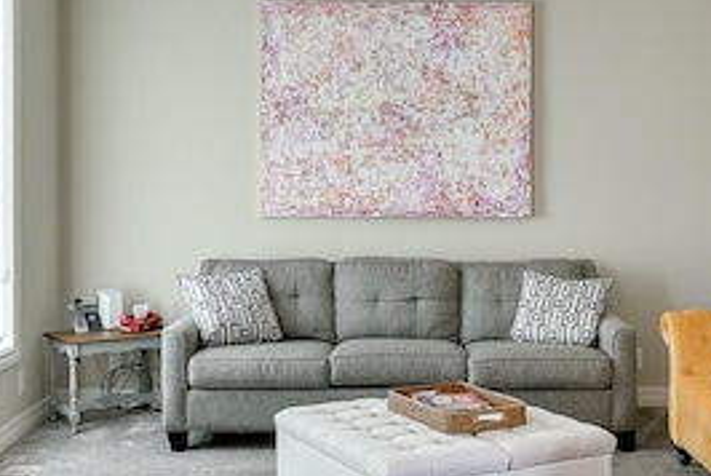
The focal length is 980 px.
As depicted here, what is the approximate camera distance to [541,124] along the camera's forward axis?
5680 millimetres

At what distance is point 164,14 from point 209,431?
243 centimetres

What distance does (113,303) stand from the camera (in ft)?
18.1

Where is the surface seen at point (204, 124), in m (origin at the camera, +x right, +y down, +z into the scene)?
(-0.87, -0.66, 5.75)

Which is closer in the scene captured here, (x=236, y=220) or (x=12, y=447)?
(x=12, y=447)

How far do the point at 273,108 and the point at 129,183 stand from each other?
0.95m

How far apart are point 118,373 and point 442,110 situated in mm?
2383

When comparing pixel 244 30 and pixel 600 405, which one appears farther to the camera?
pixel 244 30

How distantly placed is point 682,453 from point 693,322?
2.10 ft

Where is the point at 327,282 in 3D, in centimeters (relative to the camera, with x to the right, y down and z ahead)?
(-15, 24, 547)

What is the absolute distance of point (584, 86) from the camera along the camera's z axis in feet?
18.6

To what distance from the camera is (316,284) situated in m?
5.45

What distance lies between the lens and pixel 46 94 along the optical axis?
5539 mm

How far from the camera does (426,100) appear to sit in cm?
563

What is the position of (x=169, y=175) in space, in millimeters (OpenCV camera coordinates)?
(-1075, -369, 5769)

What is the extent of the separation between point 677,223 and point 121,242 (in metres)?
3.26

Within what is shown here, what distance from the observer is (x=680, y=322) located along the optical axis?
447 centimetres

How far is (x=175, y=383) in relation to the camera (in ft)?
15.9

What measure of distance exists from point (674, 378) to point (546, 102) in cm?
189

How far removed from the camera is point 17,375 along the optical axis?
5113mm
